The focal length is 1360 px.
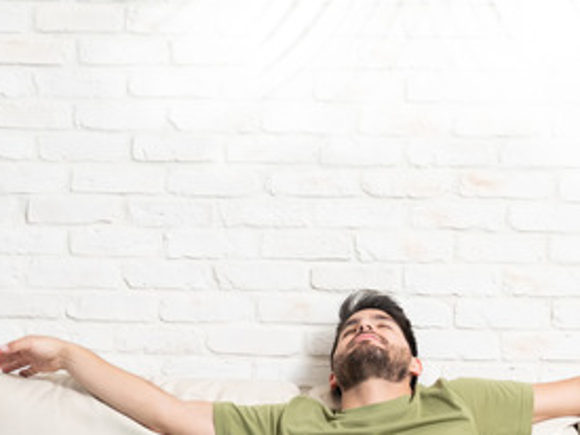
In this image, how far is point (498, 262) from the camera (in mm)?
3013

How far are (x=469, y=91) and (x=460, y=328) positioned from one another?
0.53m

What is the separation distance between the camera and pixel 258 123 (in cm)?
311

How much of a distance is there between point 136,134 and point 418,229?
680 millimetres

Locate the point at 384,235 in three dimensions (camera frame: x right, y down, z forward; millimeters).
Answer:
(214, 40, 3052)

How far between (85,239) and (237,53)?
542 mm

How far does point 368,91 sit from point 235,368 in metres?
0.69

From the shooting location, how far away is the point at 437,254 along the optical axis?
303 centimetres

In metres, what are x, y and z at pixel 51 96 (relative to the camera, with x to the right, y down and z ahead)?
(-0.54, -0.28, 3.18)

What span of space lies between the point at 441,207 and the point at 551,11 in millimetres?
512

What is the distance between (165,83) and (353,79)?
16.9 inches

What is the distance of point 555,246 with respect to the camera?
9.84 feet

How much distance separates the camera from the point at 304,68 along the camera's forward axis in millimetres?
3101

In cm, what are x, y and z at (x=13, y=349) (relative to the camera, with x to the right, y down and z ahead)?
(-56, 27, 287)

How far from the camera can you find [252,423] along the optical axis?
9.01 feet

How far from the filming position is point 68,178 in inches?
124

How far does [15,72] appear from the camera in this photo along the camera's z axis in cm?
319

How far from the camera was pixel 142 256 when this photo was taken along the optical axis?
3.13m
